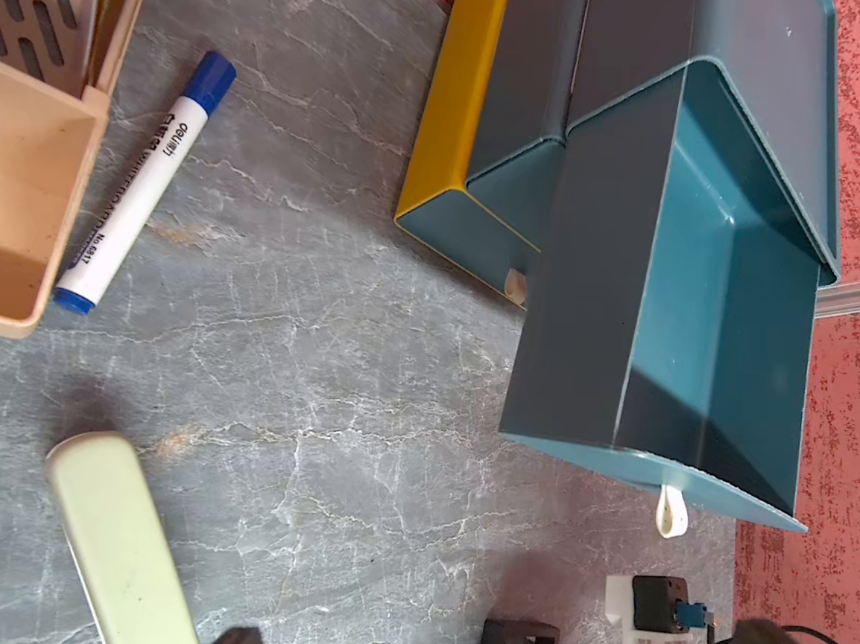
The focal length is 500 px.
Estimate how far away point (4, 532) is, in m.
0.21
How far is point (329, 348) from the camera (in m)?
0.31
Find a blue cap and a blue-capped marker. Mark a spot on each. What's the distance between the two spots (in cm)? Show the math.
Blue cap: at (214, 77), depth ≈ 26.3 cm
Blue-capped marker: at (84, 281), depth ≈ 21.9 cm
Gap across the image ≈ 11.2 cm
Depth gap = 26.3 - 21.9 = 4.4 cm
Distance = √(gap across the image² + depth gap²) = √(11.2² + 4.4²) = 12.0 cm
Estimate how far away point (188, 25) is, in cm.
27.1
